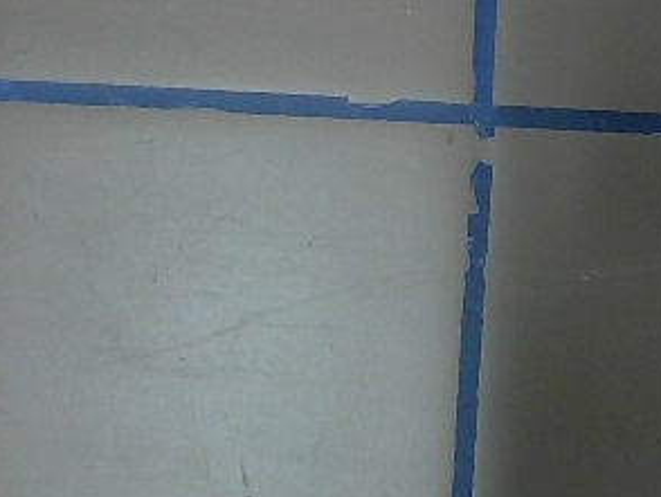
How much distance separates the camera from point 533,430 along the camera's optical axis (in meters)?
0.496

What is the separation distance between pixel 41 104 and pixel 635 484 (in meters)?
0.335

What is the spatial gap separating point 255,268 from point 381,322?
0.065 meters

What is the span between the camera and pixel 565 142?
1.561ft

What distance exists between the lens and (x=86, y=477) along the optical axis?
1.724 ft

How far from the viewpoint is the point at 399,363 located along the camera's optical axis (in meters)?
0.499

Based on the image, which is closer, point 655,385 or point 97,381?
point 655,385

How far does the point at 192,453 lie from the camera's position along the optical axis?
518 mm

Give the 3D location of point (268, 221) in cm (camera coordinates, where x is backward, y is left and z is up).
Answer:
(-49.7, 2.9, 1.3)

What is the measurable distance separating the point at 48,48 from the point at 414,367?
228mm

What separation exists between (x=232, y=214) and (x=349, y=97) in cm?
7.8

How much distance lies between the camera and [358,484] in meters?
0.510

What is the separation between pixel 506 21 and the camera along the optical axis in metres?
0.472

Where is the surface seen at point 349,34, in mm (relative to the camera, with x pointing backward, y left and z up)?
(-481, -9, 99)

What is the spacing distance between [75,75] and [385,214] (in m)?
0.159

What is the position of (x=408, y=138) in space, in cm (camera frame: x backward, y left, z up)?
(-48.4, -3.6, 5.1)

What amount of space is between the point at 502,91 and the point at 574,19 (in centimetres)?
4.6

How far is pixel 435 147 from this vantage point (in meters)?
0.483

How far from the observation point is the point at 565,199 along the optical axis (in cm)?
47.9
